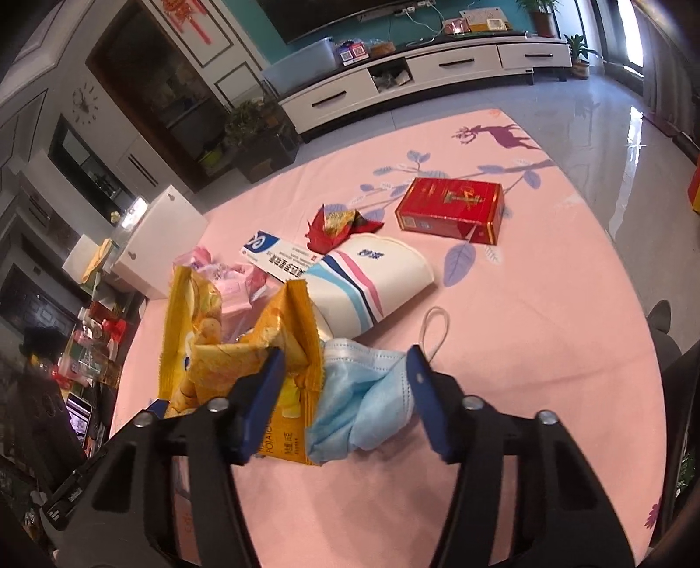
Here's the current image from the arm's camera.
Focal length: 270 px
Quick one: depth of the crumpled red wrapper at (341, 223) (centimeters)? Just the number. 25
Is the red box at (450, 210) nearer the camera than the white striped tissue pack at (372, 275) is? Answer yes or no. No.
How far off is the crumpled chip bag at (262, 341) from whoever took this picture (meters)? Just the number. 0.13
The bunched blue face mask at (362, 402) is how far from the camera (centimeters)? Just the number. 13
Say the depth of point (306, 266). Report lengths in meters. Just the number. 0.25
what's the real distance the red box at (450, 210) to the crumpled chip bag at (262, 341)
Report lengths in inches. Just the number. 7
